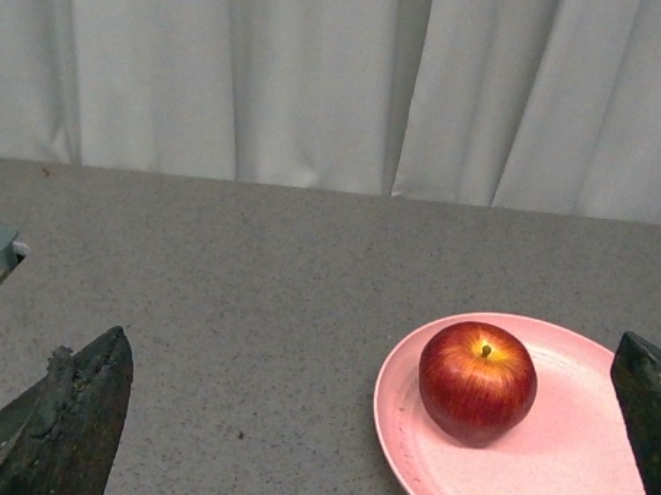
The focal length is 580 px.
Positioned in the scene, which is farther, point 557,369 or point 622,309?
point 622,309

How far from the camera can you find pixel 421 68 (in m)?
0.631

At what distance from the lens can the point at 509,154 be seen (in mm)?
693

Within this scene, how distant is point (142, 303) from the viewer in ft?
1.756

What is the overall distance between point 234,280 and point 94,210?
0.712ft

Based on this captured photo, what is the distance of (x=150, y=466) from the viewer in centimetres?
39.1

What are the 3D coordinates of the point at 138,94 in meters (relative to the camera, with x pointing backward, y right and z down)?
(-0.695, -0.234, -0.186)

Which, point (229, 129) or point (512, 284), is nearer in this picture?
point (512, 284)

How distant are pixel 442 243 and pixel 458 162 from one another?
0.368 ft

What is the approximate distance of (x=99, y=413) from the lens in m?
0.084

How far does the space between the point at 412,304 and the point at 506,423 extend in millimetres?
190

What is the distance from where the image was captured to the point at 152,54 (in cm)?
66.3

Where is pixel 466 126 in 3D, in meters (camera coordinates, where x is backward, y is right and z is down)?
(-0.676, 0.157, -0.141)

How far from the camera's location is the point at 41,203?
0.673 m

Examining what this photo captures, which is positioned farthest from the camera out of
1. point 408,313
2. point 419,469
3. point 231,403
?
point 408,313

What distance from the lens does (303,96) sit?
0.680m

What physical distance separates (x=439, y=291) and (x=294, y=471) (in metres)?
0.254

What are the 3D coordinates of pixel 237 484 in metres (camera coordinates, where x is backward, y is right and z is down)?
(-0.385, -0.063, 0.159)

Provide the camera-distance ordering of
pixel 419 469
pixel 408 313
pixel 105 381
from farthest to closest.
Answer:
pixel 408 313 > pixel 419 469 > pixel 105 381

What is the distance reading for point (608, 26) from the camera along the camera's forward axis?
592mm

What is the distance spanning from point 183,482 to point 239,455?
42 mm

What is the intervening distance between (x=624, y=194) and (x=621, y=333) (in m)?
0.229

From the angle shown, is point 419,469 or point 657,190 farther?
point 657,190
